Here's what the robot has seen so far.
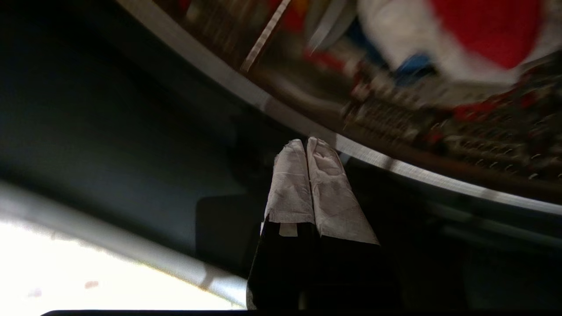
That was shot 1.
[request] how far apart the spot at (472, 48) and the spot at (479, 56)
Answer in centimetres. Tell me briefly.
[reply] I get 0.8 cm.
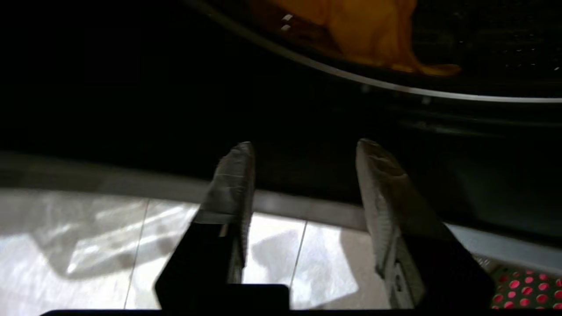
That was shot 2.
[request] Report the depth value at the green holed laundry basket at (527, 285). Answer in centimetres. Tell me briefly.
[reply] That's 44.4 cm.
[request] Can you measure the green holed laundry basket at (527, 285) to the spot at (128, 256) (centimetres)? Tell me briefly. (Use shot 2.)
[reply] Close to 72.7 cm.
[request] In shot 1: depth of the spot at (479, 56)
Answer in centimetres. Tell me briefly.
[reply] I'd estimate 23.7 cm.
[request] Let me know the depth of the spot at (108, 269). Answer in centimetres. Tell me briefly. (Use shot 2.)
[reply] Maybe 60.6 cm.
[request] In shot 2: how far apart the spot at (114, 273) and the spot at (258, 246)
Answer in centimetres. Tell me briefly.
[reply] Estimated: 31.5 cm.
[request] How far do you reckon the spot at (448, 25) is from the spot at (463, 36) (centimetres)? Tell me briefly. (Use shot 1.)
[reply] Straight line: 1.6 cm.
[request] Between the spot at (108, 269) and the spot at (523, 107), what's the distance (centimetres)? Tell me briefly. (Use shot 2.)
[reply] Close to 73.3 cm.
